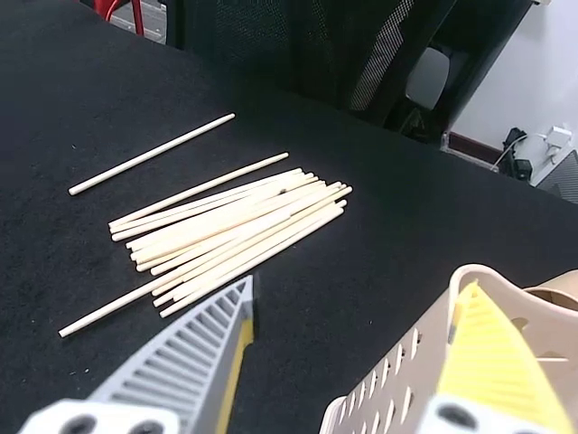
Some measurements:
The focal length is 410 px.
Operator: Camera-wise, the surface at (275, 384) or the chopsticks near (235, 226), which is closer?
Robot: The surface at (275, 384).
Operator: what depth is the surface at (498, 282) at
(in m)
Robot: 0.151 metres from the camera.
Operator: Estimate how far from the lens the surface at (195, 120) is. (in m)
Robot: 0.474 metres from the camera.
Operator: ok so the surface at (48, 151) and the surface at (429, 31), which one is further away from the camera in this shot
Robot: The surface at (429, 31), it's more distant.
Operator: Please give distance of the surface at (429, 31) from the chopsticks near (235, 226). (in m)
Robot: My estimate is 0.436 metres.
Operator: The surface at (152, 238) is less than 0.2 metres from camera, true?
Robot: no
Operator: From where this photo was taken, how far away is the surface at (138, 175)? (in m)
Robot: Depth: 0.398 metres.
